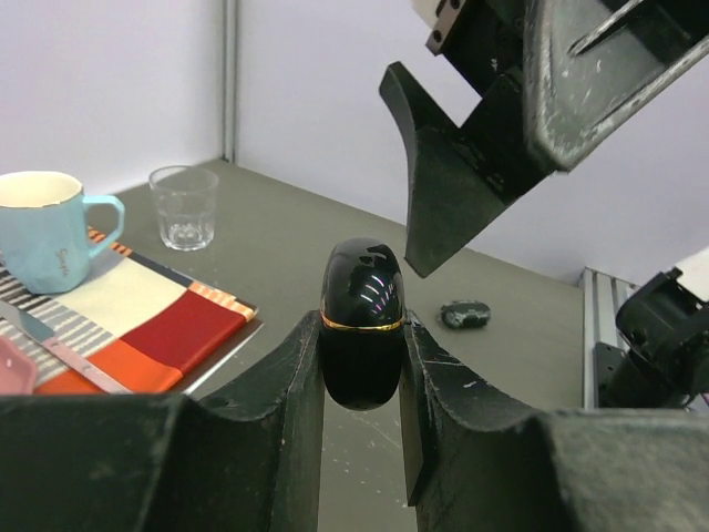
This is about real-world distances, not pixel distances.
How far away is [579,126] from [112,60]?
710 millimetres

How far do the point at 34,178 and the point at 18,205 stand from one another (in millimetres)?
40

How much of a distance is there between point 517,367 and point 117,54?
0.70m

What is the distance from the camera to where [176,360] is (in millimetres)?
406

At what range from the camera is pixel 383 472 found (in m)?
0.35

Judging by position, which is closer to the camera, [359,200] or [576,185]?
[576,185]

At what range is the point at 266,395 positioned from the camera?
0.261 ft

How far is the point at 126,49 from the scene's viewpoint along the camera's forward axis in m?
0.64

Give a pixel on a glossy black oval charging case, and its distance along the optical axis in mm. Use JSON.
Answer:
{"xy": [363, 321], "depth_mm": 105}

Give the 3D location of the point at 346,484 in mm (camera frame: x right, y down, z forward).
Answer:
(-11, 173, 341)

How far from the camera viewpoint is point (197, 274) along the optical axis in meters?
0.53

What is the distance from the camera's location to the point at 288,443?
6.7 centimetres

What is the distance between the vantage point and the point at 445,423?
0.205 ft

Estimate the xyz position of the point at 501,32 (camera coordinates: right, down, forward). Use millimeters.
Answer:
(67, -110, 202)

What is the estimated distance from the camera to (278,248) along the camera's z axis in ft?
2.01

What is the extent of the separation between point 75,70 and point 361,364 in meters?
0.68

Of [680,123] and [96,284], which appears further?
[680,123]

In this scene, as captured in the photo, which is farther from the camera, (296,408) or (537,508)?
(296,408)
